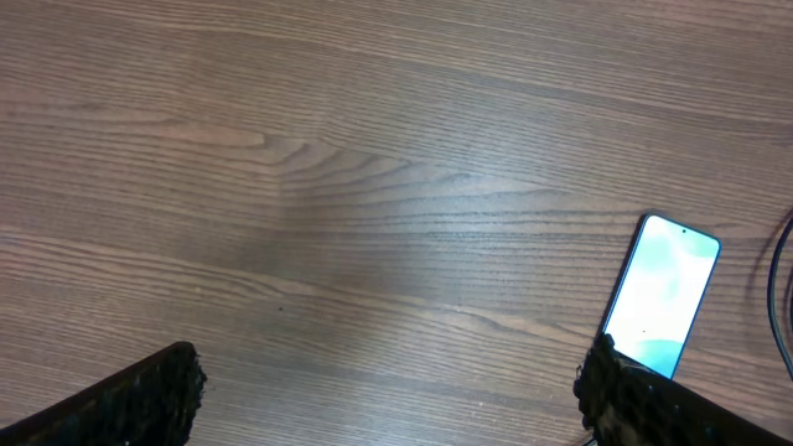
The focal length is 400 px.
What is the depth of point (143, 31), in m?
0.36
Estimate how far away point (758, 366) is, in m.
0.37
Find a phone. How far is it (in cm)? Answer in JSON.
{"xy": [670, 262], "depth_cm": 36.2}
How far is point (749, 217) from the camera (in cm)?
37.2
